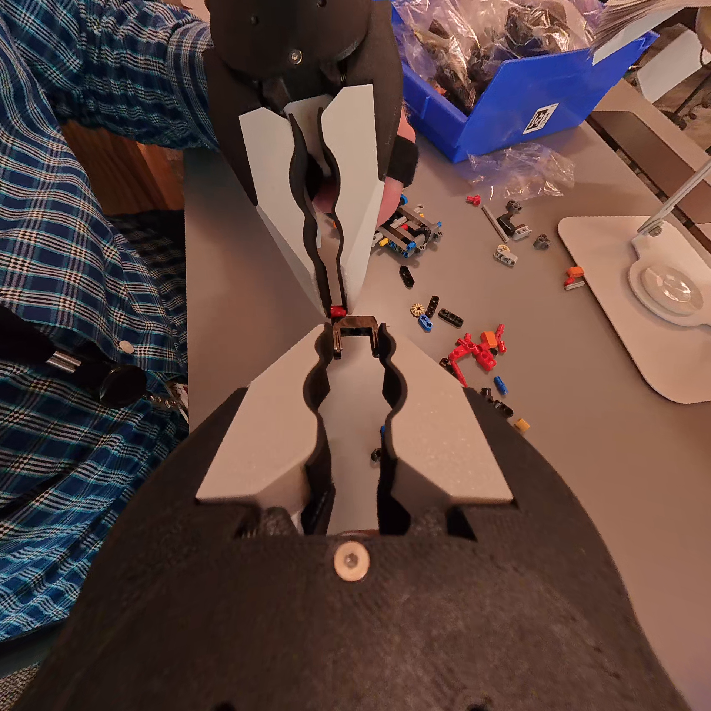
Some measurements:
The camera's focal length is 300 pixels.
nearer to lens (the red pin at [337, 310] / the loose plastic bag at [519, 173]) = The red pin.
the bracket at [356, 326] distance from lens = 15.1 centimetres.
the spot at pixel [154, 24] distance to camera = 24.0 centimetres.
